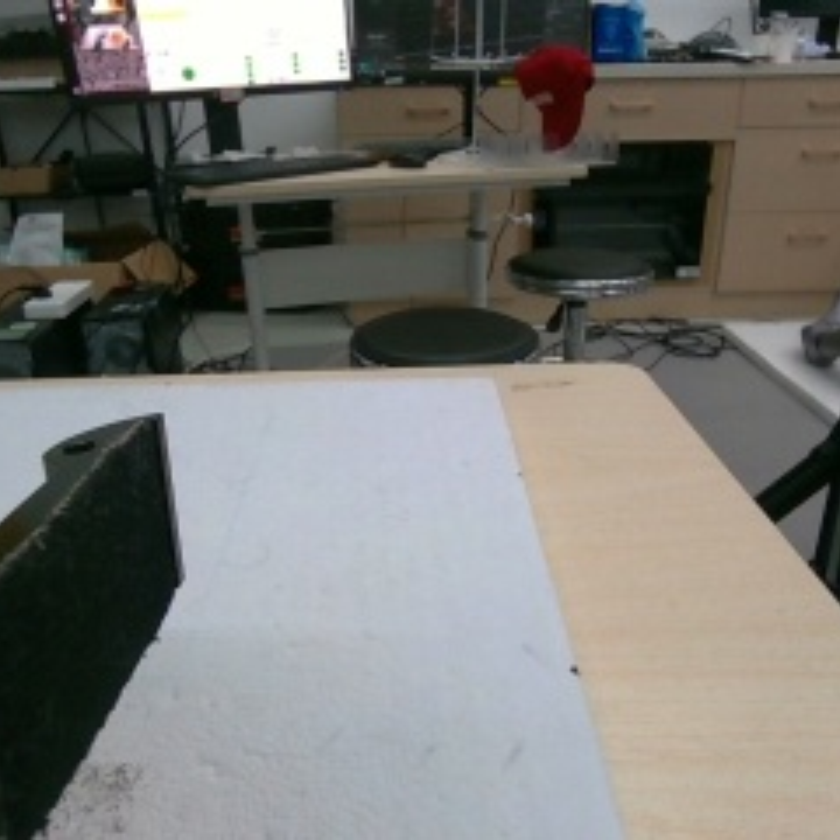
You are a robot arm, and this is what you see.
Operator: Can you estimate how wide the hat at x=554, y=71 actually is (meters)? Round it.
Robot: Just about 0.12 m.
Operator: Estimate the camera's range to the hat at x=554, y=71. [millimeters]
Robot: Around 1504 mm.
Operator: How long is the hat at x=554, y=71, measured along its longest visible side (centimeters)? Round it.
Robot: I'd put the hat at x=554, y=71 at 18 cm.
